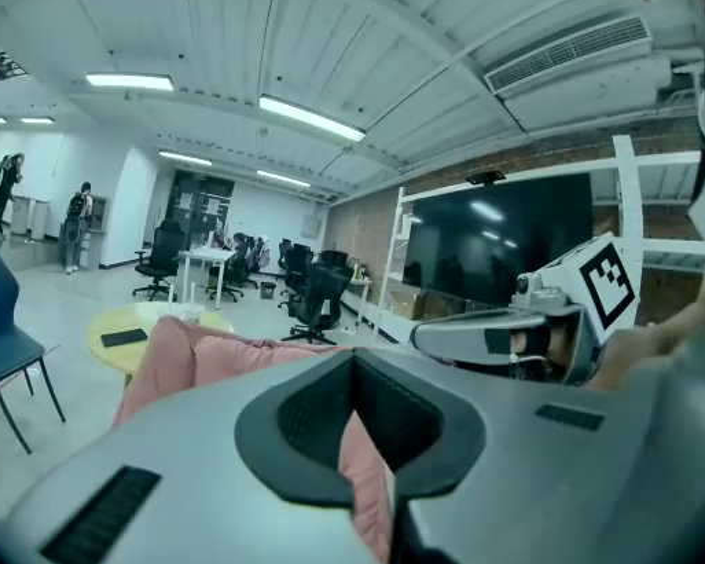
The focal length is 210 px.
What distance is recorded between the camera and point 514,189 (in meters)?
0.943

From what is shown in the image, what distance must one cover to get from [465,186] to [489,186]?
207 mm

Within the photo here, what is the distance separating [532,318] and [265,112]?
3.192 m

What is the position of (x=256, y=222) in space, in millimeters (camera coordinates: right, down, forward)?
(-2270, -1365, 4448)

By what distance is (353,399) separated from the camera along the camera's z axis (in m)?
0.106

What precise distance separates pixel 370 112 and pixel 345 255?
5.813 feet

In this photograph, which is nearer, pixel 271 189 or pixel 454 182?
pixel 454 182

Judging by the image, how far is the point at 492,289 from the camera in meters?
1.050

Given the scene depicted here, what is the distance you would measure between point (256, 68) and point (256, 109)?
718 mm

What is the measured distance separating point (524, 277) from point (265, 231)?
505.1cm

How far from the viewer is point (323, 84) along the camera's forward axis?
1587 millimetres

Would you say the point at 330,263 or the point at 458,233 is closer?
the point at 458,233

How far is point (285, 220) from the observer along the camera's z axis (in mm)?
4681

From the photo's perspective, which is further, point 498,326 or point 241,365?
point 241,365

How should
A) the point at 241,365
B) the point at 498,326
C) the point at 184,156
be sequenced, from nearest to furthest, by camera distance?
1. the point at 498,326
2. the point at 241,365
3. the point at 184,156

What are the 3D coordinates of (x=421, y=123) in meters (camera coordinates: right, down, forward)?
(0.841, -1.872, 1.970)

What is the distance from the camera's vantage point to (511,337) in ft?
0.388

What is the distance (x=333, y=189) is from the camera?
14.423ft

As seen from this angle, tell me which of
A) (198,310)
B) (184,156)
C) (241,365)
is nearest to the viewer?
(241,365)

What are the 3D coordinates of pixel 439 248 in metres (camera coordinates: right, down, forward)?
(0.624, -0.232, 1.409)

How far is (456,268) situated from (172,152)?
16.488 feet

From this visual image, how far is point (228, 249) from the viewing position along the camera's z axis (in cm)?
358.2

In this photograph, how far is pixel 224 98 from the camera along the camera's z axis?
177.5 cm
